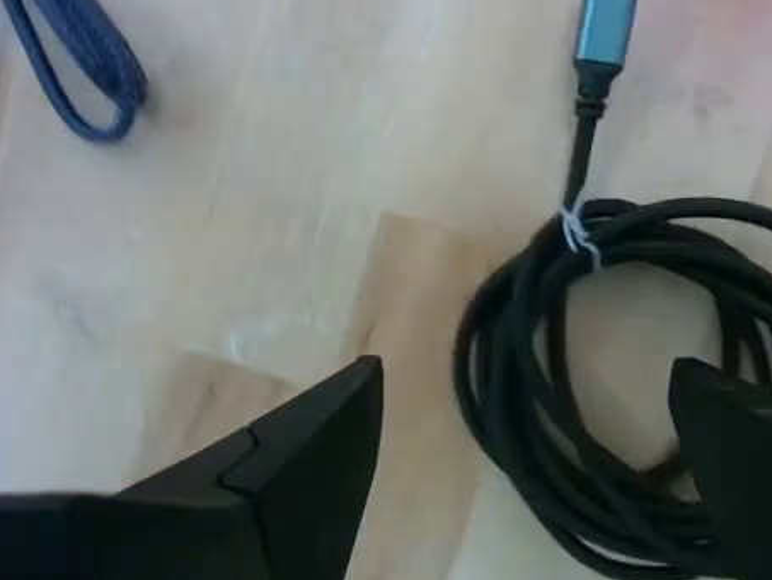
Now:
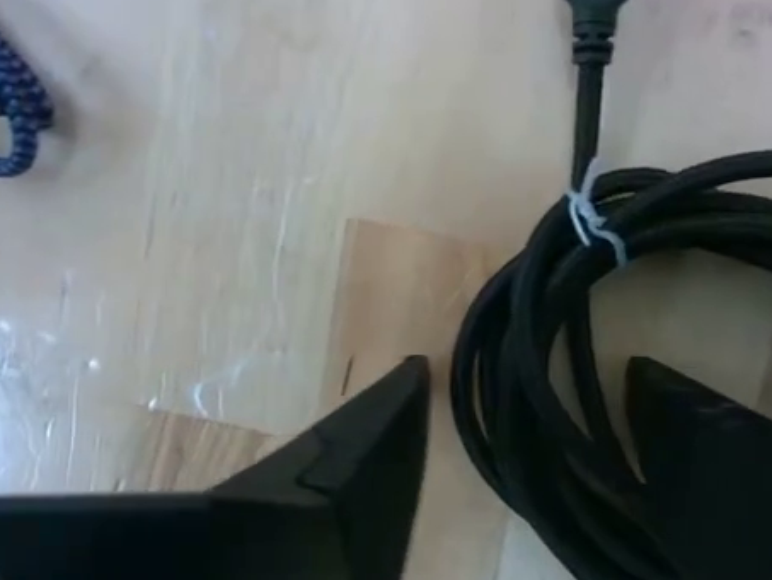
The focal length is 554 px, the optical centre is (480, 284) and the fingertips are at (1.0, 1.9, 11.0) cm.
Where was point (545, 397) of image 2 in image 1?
[528, 363]
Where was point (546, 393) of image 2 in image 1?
[529, 360]
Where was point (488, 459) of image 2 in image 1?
[475, 414]
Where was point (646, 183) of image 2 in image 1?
[620, 211]
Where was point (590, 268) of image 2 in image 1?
[572, 270]
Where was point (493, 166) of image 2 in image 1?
[503, 184]
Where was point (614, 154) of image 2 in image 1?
[597, 185]
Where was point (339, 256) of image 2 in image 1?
[371, 240]
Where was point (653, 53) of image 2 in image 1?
[635, 113]
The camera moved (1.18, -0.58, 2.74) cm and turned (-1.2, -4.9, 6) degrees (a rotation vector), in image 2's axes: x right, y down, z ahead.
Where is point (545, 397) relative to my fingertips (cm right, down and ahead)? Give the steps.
In image 1: (528, 363)
Lens distortion: small
With the camera's turn undone = (528, 363) rotated by (1.2, 4.9, -6) degrees = (583, 344)
Disparity in y = 344 - 397 = -53 px
Pixels from centre = 344 - 284 = 60 px
Depth = (focal length * move down - pixels from centre * move ahead) / disparity = (554 * (-0.58) - 60 * 2.74) / (-53) = (-321.32 - 164.4) / (-53) = -485.72 / (-53) = 9.2 cm
Right of the camera = (x - centre x) * depth / focal length = (545 - 480) * 9.2 / 554 = 1.1 cm
Down from the camera = (y - centre y) * depth / focal length = (397 - 284) * 9.2 / 554 = 1.9 cm
From the fingertips = (right, down, depth) - fingertips = (1.1, 1.9, 9.2) - (1.0, 1.9, 11.0) = (0.1, 0.0, -1.8) cm
Between the fingers? yes
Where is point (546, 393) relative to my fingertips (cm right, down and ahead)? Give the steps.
In image 1: (529, 360)
Lens distortion: small
With the camera's turn undone = (529, 360) rotated by (1.2, 4.9, -6) degrees = (584, 341)
Disparity in y = 341 - 393 = -52 px
Pixels from centre = 341 - 284 = 57 px
Depth = (focal length * move down - pixels from centre * move ahead) / disparity = (554 * (-0.58) - 57 * 2.74) / (-52) = (-321.32 - 156.18) / (-52) = -477.5 / (-52) = 9.2 cm
Right of the camera = (x - centre x) * depth / focal length = (546 - 480) * 9.2 / 554 = 1.1 cm
Down from the camera = (y - centre y) * depth / focal length = (393 - 284) * 9.2 / 554 = 1.8 cm
From the fingertips = (right, down, depth) - fingertips = (1.1, 1.8, 9.2) - (1.0, 1.9, 11.0) = (0.1, -0.1, -1.8) cm
Between the fingers? yes
